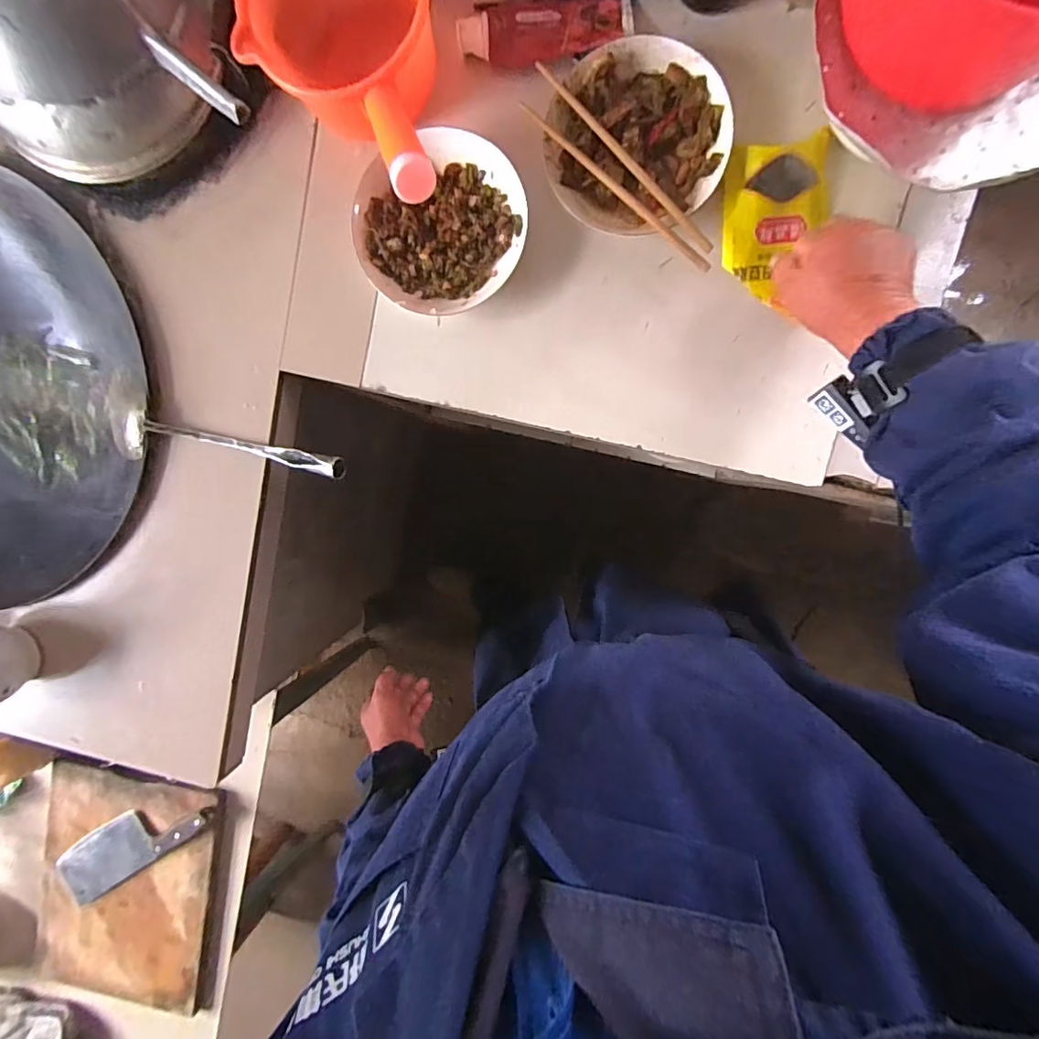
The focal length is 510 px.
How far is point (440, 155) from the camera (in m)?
0.496
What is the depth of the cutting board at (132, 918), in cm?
83.4
